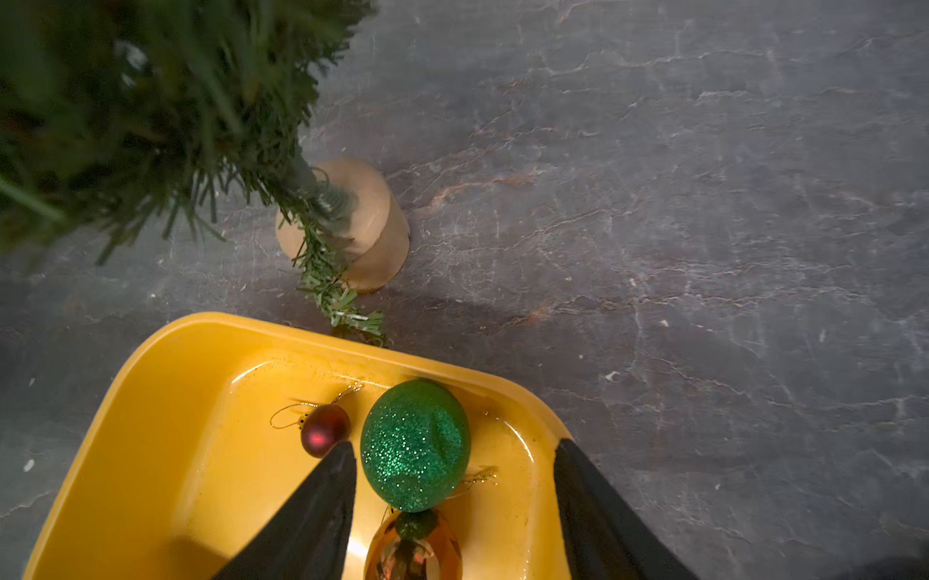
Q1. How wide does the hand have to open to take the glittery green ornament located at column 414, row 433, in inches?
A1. 2.1

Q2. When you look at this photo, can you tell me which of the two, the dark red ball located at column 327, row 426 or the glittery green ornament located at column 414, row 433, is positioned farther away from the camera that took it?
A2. dark red ball

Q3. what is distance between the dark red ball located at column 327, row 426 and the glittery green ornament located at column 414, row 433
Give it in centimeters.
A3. 6.8

